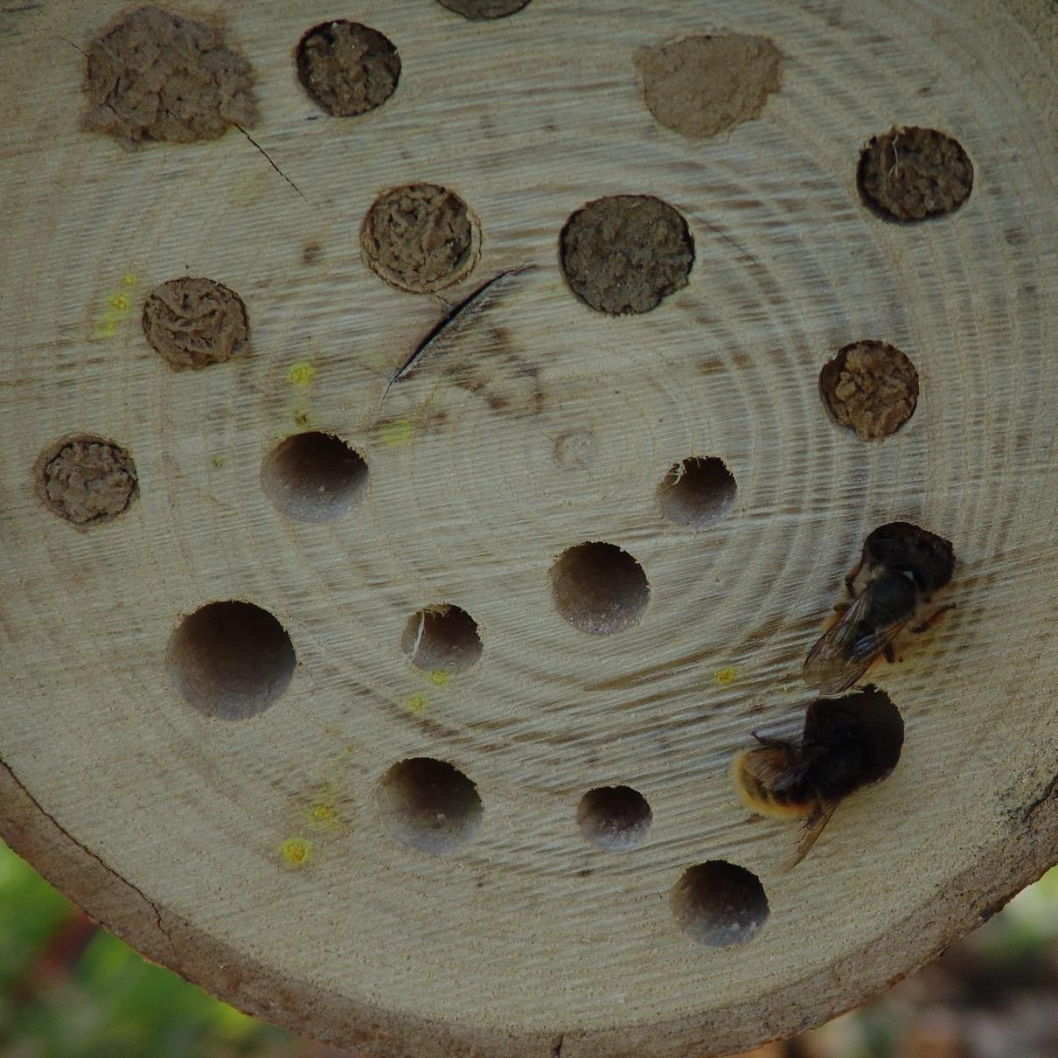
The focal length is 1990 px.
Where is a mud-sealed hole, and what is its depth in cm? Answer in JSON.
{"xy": [166, 80], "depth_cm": 13.3}
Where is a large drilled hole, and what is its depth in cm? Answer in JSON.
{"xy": [230, 660], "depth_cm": 15.1}
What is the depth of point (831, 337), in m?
0.135
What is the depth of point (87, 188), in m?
0.135
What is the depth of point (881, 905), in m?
0.148
